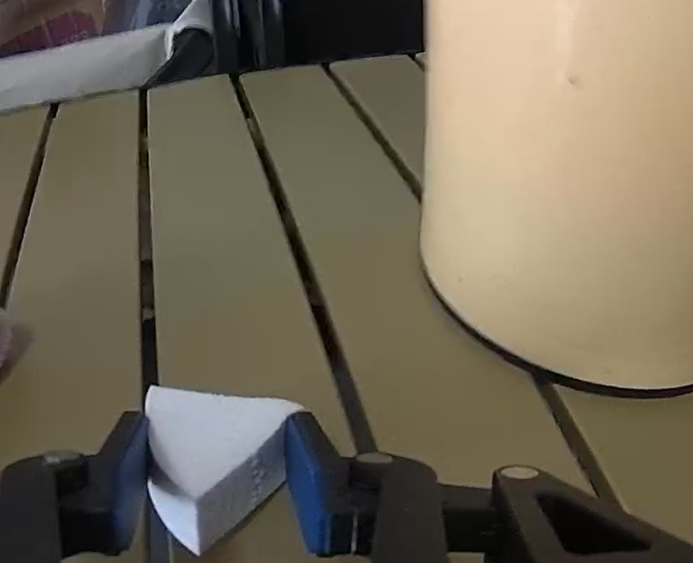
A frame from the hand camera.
The depth of the point at (662, 115) is 14.2 cm.
Between the point at (190, 431) and the point at (366, 150), the one that lies farther from the camera is the point at (366, 150).
Judging by eye, the point at (692, 367) is 18.5 cm from the camera.
